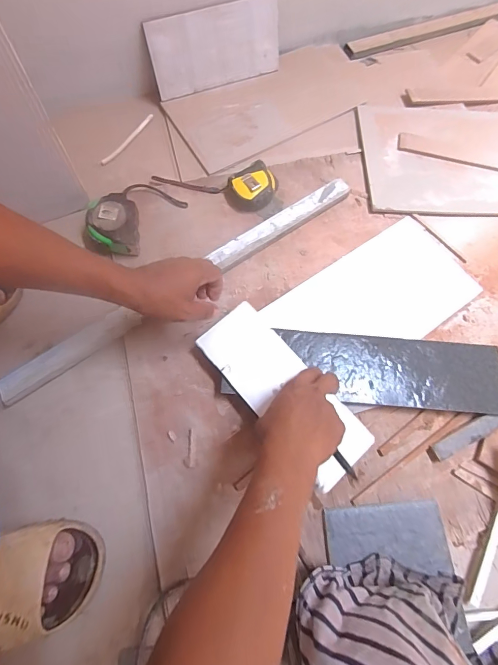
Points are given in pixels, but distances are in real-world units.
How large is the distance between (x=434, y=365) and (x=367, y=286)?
145 mm

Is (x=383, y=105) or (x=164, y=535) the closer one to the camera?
(x=164, y=535)

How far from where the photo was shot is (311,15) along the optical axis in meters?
0.68

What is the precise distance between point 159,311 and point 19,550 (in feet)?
0.97

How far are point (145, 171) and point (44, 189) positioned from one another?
164mm

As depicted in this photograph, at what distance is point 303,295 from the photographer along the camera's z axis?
22.74 inches

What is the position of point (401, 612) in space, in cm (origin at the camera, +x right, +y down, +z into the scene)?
(15.2, 27.3, 42.0)

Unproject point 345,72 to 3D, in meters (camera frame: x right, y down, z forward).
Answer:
(0.201, -0.540, 0.722)

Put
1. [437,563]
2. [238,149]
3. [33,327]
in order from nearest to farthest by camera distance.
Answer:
[437,563], [33,327], [238,149]

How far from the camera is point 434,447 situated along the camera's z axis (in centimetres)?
54.0

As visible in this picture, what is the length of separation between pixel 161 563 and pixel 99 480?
0.13m

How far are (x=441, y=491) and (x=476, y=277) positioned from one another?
0.33 meters

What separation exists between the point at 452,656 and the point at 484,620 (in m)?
0.14

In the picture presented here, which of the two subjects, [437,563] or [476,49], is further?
[476,49]

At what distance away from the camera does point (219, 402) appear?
549mm

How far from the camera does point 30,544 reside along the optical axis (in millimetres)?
453

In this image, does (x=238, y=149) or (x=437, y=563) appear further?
(x=238, y=149)

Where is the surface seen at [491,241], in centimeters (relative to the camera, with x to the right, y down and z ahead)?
(40.9, -15.6, 62.6)

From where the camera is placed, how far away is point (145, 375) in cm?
55.3

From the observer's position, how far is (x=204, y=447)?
0.53m

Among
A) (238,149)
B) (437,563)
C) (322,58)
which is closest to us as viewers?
(437,563)

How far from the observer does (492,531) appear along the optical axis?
0.52 meters

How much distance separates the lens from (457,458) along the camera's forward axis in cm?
54.6
